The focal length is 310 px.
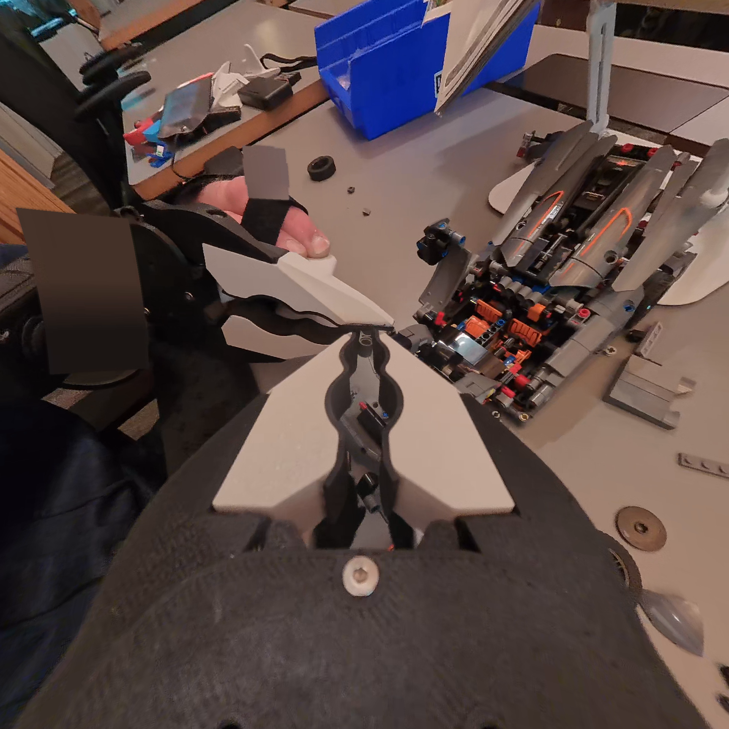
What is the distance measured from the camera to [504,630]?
0.143 ft

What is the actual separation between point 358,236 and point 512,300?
227mm

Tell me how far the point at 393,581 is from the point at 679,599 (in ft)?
0.733

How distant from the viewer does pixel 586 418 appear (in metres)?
0.222

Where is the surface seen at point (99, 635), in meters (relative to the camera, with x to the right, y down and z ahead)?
(-0.040, 0.041, 0.046)

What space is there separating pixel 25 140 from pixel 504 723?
16.615 feet

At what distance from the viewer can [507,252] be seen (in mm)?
226

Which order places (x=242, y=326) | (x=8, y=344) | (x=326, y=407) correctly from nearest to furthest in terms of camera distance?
(x=326, y=407) → (x=8, y=344) → (x=242, y=326)

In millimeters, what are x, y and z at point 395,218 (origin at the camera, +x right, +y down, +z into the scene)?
(39, -182, 383)

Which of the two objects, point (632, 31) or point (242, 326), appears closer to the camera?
point (242, 326)

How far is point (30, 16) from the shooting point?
342.1 cm

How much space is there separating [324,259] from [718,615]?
0.290m

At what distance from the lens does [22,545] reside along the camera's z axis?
0.210m

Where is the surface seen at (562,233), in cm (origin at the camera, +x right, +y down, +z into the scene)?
(13.8, -9.1, 21.3)

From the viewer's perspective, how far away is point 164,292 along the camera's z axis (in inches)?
6.91

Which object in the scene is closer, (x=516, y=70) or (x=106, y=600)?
(x=106, y=600)

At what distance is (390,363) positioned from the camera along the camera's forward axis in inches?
4.29

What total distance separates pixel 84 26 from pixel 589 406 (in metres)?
5.094

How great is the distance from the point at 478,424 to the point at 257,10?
1586 mm

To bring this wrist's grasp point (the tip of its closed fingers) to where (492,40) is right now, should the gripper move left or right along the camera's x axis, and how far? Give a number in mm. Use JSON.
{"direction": "right", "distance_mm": 84}

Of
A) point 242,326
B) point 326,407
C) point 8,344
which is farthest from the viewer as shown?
point 242,326

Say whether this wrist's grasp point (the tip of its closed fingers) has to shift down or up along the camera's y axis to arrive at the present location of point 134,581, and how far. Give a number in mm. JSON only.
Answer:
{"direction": "down", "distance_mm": 52}

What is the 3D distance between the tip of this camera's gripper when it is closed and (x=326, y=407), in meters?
0.070

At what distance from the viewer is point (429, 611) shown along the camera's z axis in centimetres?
4.6

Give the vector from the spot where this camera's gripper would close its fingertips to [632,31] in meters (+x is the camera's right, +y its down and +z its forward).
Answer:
(1.165, -1.433, 1.179)

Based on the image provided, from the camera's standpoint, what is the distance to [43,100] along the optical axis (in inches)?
34.98

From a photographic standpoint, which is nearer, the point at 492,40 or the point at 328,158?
the point at 492,40
